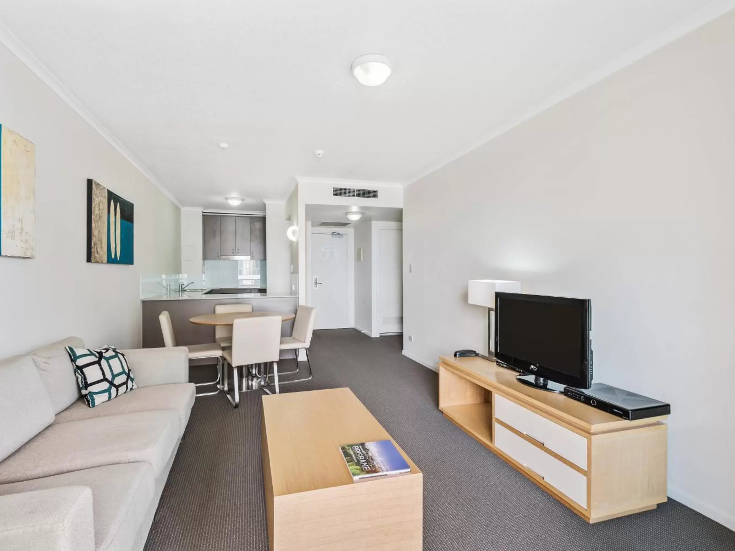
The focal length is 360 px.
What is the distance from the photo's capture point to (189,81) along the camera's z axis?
94.4 inches

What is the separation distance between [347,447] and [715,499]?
184cm

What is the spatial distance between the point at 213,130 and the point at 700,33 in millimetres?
3355

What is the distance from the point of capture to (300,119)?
9.87 ft

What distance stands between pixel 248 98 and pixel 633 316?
291cm

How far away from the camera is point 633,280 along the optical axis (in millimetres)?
2146

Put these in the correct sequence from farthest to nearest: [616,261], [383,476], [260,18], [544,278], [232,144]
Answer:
[232,144], [544,278], [616,261], [260,18], [383,476]

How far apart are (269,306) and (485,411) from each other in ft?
10.5

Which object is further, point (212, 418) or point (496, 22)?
point (212, 418)

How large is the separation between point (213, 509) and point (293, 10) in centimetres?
255

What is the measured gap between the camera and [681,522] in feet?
5.93

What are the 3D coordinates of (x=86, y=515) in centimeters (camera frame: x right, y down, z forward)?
(-82, 70, 106)

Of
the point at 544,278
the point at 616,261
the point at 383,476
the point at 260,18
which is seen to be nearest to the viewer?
the point at 383,476

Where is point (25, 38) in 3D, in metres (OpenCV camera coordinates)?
(-1.86, -1.29, 1.97)

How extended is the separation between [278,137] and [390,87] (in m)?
1.34

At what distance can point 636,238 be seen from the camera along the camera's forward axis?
2.14 metres

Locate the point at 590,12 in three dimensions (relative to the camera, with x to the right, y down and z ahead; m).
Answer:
(1.10, -1.30, 1.82)

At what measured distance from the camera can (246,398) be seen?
357cm

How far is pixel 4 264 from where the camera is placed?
1.93 metres

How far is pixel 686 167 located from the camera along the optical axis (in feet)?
6.29

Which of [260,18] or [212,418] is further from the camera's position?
[212,418]

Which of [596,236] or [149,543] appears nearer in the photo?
[149,543]

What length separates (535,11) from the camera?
1.80 meters
